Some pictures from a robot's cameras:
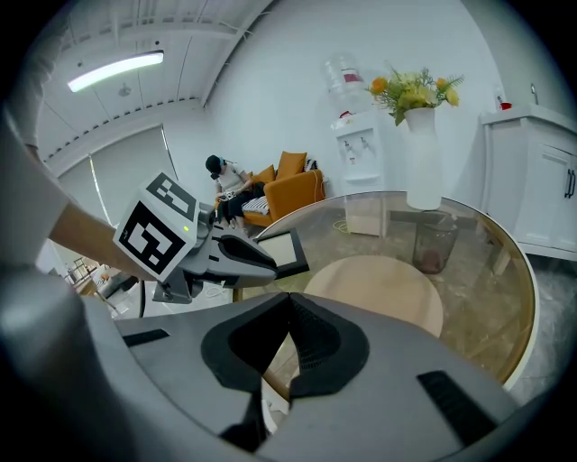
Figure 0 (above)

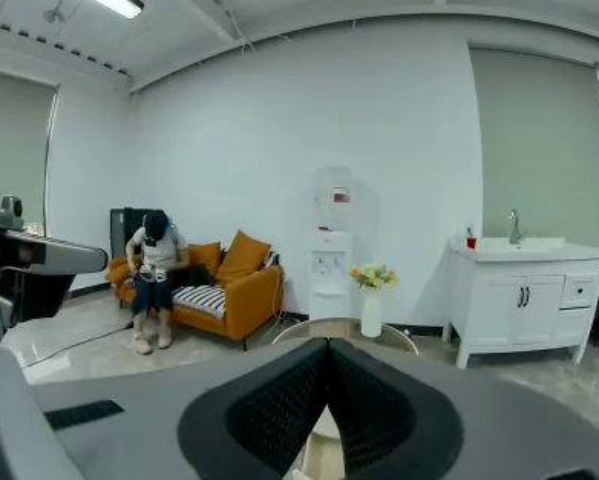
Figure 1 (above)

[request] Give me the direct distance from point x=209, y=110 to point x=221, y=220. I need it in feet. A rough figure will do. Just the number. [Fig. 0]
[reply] 9
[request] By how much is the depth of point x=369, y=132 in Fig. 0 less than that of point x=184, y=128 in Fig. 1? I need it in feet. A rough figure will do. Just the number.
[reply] 6
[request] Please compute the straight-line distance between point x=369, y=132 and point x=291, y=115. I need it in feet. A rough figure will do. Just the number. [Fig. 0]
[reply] 3
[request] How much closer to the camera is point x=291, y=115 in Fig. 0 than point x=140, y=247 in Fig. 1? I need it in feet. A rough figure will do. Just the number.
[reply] 2
